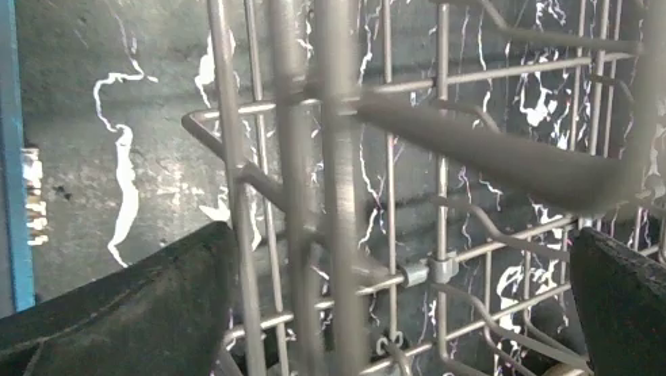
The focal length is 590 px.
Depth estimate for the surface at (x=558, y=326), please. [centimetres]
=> 40.6
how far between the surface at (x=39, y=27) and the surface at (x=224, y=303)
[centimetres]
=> 13.3
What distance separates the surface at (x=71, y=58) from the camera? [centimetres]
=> 22.1
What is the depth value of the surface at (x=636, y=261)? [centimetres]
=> 10.7
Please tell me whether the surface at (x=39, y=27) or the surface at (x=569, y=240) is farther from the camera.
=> surface at (x=569, y=240)
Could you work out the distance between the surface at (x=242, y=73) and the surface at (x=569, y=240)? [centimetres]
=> 25.2
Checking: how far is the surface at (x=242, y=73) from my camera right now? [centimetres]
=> 25.0
